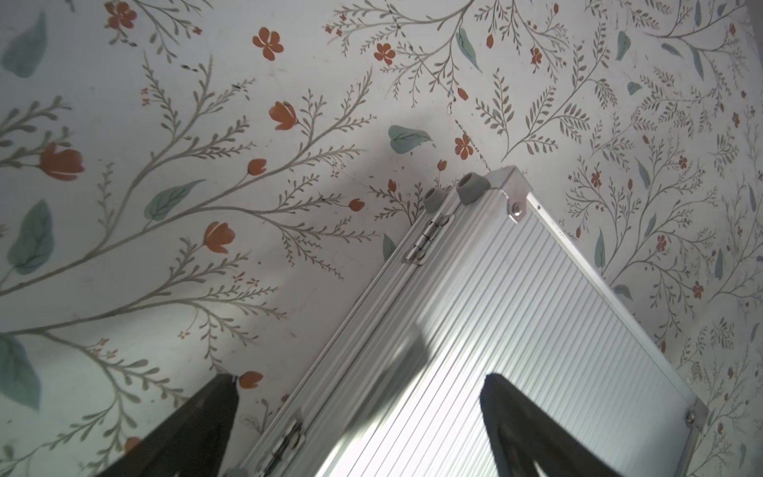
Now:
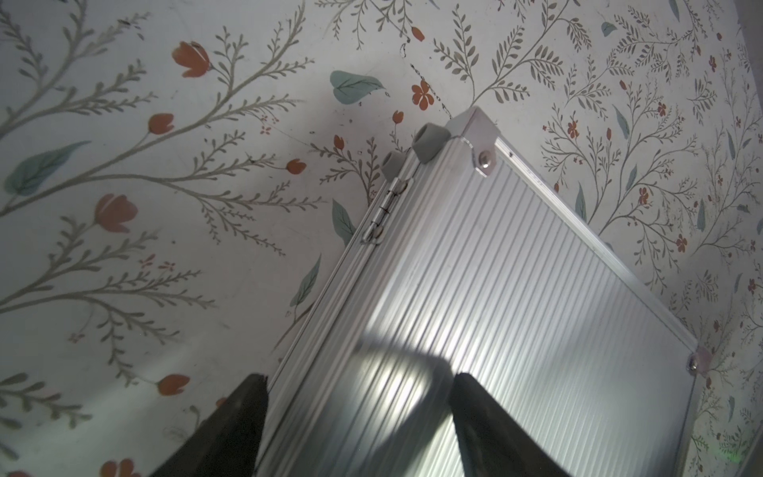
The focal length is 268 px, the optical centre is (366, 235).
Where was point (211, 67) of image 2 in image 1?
[297, 122]
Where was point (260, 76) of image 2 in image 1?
[333, 130]
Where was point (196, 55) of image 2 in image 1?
[286, 112]
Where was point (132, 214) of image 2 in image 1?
[231, 238]
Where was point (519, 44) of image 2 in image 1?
[550, 102]
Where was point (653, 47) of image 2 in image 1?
[676, 104]
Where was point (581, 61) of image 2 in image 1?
[607, 117]
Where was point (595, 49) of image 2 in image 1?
[620, 106]
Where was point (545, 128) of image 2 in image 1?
[570, 177]
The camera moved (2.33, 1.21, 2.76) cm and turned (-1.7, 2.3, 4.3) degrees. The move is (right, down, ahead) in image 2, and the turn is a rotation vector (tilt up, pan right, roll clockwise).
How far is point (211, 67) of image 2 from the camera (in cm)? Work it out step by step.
Same point in image 1: (297, 122)
Lens distortion: small, but non-square pixels can throw off triangulation
Estimated depth: about 13.3 cm
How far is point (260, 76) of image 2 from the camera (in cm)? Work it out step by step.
Same point in image 1: (333, 130)
Lens distortion: small, but non-square pixels can throw off triangulation
Estimated depth: about 14.1 cm
